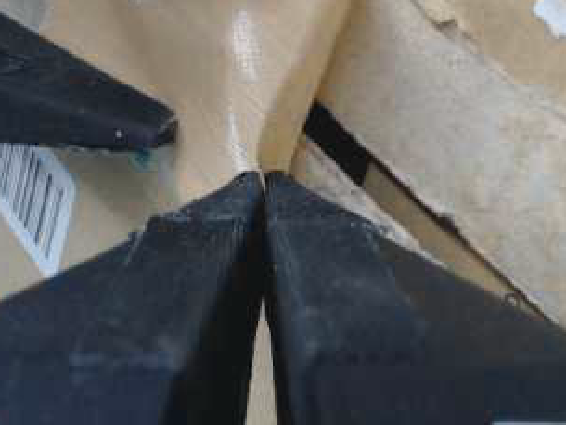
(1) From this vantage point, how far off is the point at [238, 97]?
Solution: 17.5 cm
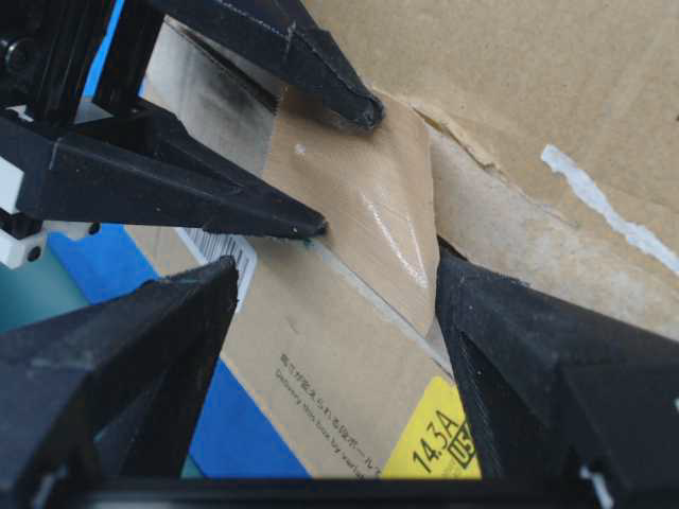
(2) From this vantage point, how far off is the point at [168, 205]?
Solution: 15.6 cm
